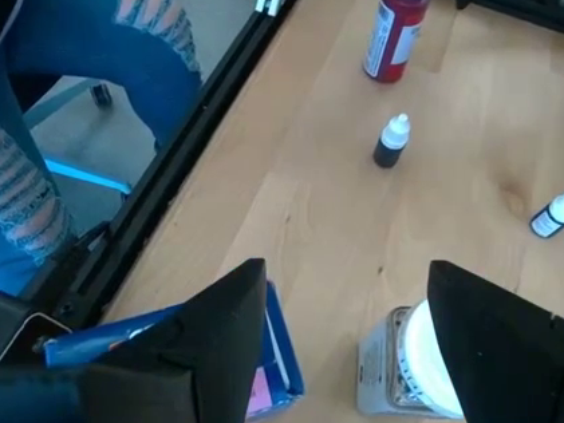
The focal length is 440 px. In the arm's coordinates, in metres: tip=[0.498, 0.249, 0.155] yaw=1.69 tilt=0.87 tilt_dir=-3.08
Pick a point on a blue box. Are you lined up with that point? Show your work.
Blue box: at (275, 354)
Spot straight below the gripper: (309, 375)
Error right in the image: about -0.019 m
Error up in the image: about -0.012 m (measured parallel to the ground, though from here the point appears above the landing spot)
Image right, in the arm's axes = (cos(yaw), sin(yaw)) = (cos(1.69), sin(1.69)) = (-0.119, 0.993)
Image up, in the arm's axes = (-sin(yaw), cos(yaw)) = (-0.993, -0.119)
Move = error right * image right + error up * image up = -0.019 * (-0.119, 0.993) + (-0.012) * (-0.993, -0.119) = (0.014, -0.017) m
Goal = tip + move = (0.498, 0.249) + (0.014, -0.017) = (0.512, 0.232) m
Distance to move = sqrt(0.014^2 + (-0.017)^2) = 0.022 m
Lined up (within 0.02 m)? 0.022 >= 0.02, so no
